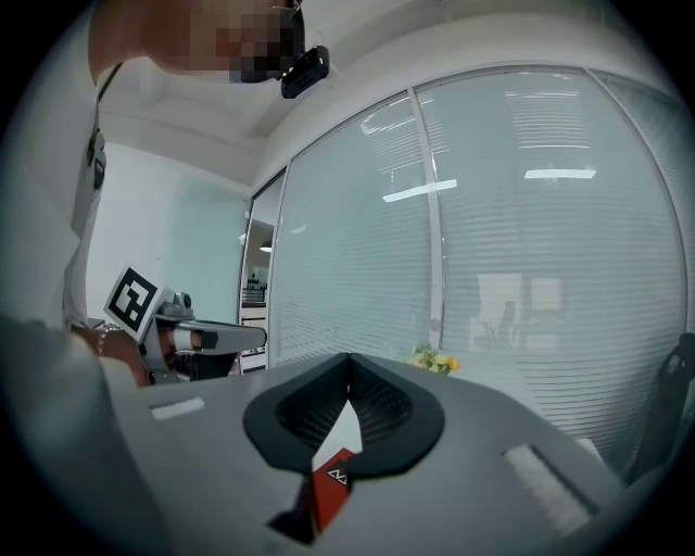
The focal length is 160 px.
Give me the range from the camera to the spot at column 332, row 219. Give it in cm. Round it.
Estimated at 83 cm.

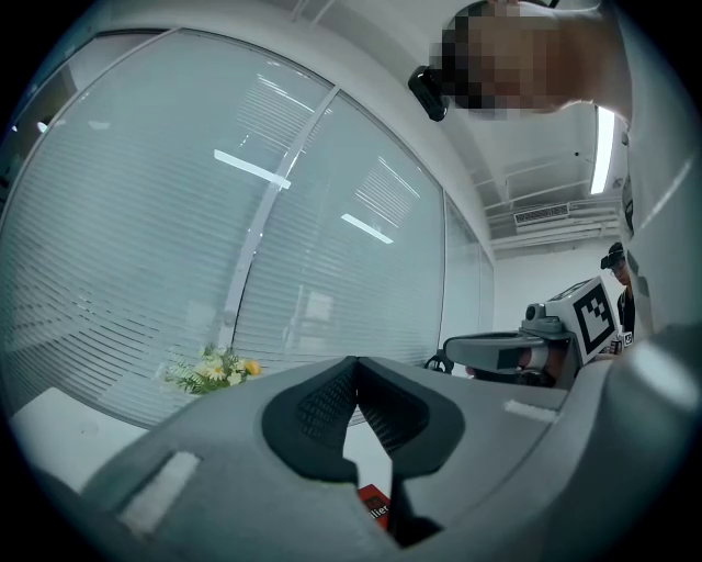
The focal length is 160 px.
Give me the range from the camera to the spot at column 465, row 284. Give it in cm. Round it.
Estimated at 130 cm.

